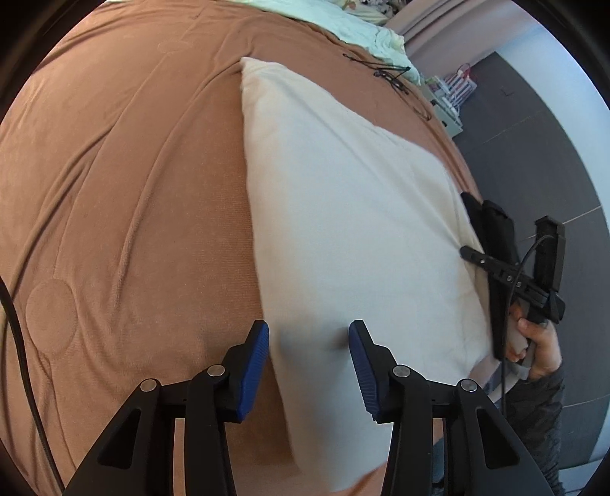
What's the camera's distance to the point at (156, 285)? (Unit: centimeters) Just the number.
12.5
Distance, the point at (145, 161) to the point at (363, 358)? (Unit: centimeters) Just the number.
19.5
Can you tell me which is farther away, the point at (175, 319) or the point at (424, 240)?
point at (424, 240)
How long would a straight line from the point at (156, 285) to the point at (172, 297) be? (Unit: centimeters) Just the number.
1.3
